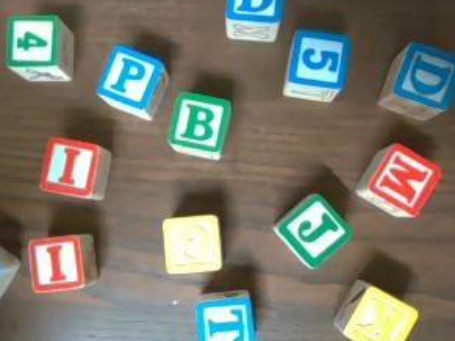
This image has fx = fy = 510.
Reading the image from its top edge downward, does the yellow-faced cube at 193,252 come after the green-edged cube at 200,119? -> Yes.
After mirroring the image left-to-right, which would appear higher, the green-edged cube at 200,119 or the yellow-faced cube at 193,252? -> The green-edged cube.
